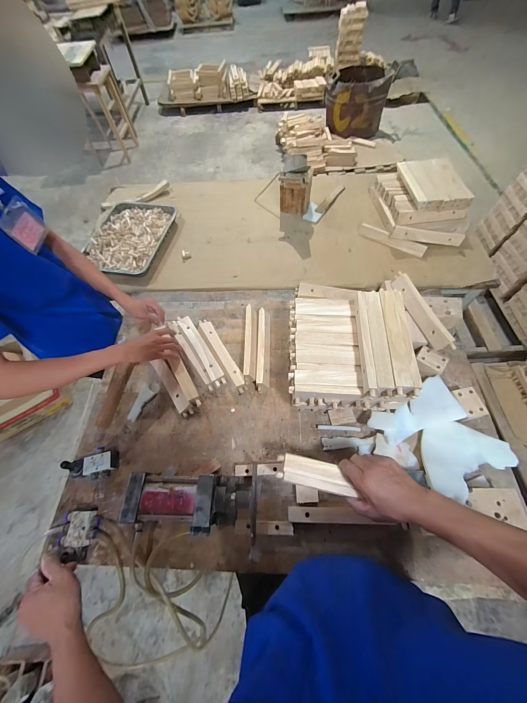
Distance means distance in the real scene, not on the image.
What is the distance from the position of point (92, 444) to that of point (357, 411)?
71.6 centimetres

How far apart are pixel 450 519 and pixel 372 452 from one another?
24.0 centimetres

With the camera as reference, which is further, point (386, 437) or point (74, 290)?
point (74, 290)

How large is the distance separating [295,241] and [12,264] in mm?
842

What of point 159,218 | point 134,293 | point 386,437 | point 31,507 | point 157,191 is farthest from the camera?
point 31,507

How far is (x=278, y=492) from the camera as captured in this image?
61.9 cm

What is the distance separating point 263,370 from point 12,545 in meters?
1.813

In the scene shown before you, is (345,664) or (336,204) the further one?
(336,204)

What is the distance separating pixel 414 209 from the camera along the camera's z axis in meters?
0.956

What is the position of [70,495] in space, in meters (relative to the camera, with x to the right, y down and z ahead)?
(-0.477, 0.356, 0.642)

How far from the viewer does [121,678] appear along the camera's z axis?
109.7cm

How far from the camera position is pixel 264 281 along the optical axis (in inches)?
36.91

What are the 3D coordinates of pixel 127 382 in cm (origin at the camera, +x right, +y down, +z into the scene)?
(-40.2, 9.1, 76.9)

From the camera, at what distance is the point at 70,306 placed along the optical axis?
2.288ft

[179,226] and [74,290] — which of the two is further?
[179,226]

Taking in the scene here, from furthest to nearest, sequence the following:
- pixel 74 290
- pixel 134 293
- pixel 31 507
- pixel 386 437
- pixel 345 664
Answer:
pixel 31 507 > pixel 134 293 > pixel 74 290 > pixel 386 437 > pixel 345 664

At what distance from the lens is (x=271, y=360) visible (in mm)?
782

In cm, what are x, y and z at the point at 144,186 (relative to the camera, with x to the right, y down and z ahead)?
(-56.2, -77.8, 122.5)

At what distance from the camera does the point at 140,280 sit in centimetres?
94.0

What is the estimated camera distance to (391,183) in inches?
41.55

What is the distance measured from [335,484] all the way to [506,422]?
4.527 feet

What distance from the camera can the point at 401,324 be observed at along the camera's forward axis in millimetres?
588

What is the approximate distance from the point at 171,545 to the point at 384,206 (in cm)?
131.1
